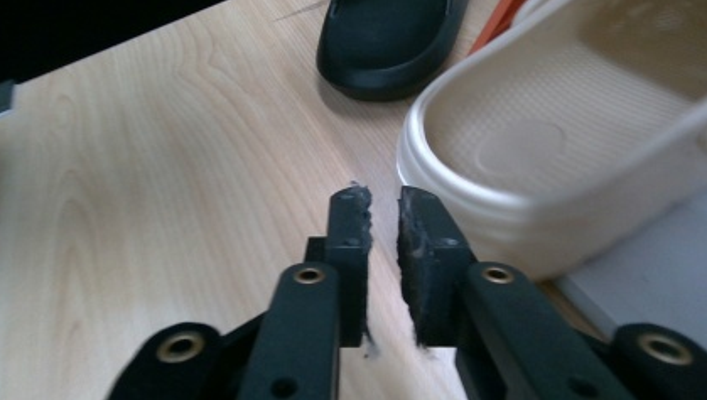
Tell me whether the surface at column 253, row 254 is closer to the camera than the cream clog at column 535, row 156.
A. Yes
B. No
B
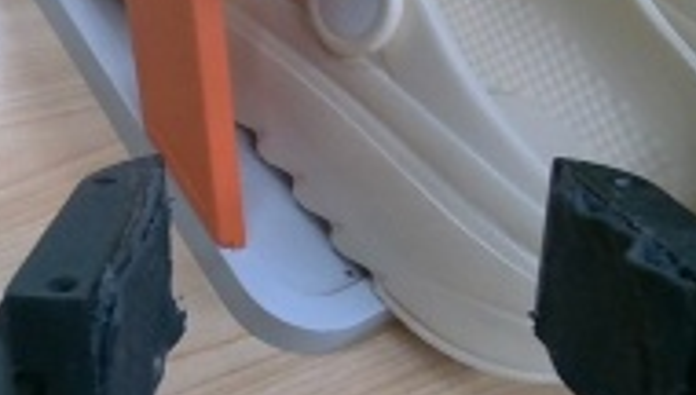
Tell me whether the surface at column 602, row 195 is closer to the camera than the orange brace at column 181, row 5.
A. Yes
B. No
A
